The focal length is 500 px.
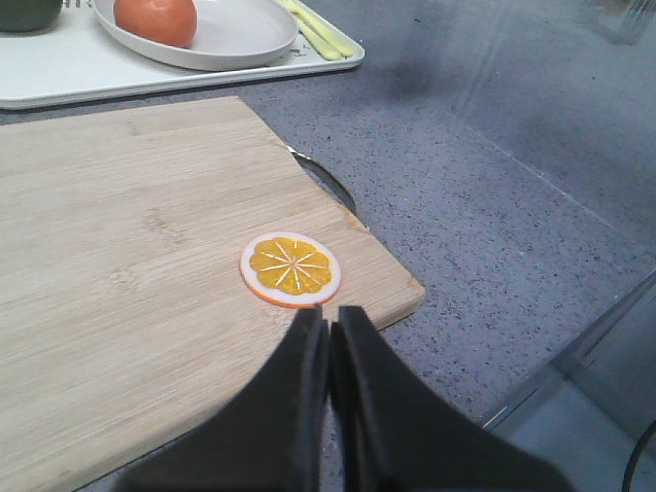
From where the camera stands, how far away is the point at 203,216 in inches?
12.35

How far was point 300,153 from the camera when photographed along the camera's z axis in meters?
0.402

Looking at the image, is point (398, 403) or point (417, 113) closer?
point (398, 403)

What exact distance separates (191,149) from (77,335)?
0.523 ft

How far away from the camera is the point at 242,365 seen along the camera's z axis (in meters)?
0.251

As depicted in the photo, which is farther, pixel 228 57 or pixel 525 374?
pixel 228 57

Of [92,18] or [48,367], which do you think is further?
[92,18]

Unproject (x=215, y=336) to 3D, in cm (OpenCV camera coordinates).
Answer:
(-5.7, 4.6, 25.9)

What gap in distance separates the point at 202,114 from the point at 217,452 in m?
0.360

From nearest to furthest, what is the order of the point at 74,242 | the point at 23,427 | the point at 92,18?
the point at 23,427, the point at 74,242, the point at 92,18

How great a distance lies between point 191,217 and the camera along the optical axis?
311 millimetres

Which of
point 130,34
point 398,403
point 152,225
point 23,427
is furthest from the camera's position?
point 130,34

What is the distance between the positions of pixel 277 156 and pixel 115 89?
0.476 ft

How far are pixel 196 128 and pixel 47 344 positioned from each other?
19.6 centimetres

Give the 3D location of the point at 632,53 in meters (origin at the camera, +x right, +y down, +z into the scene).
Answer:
(0.502, -0.318, 0.822)

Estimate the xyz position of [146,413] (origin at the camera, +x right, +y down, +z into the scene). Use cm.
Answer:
(-7.9, 7.3, 22.6)

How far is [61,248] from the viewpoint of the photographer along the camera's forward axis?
0.905 feet

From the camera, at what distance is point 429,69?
1.956ft

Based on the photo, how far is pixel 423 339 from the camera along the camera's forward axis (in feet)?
0.976

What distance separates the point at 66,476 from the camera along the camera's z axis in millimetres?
202

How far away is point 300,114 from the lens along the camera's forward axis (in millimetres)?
454

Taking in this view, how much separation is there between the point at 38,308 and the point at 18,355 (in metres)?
0.026

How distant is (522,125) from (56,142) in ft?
1.447
